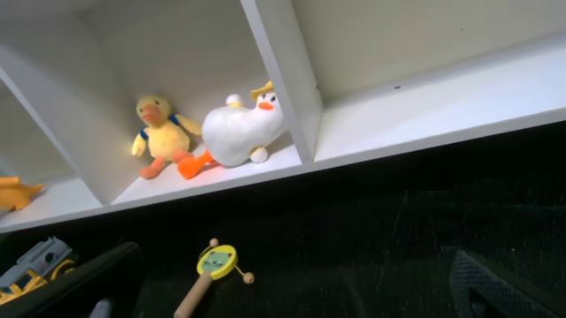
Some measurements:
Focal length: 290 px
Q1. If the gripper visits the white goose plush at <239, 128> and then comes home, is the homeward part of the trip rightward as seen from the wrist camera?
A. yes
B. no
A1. A

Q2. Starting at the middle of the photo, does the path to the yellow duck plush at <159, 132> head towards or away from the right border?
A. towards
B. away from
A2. B

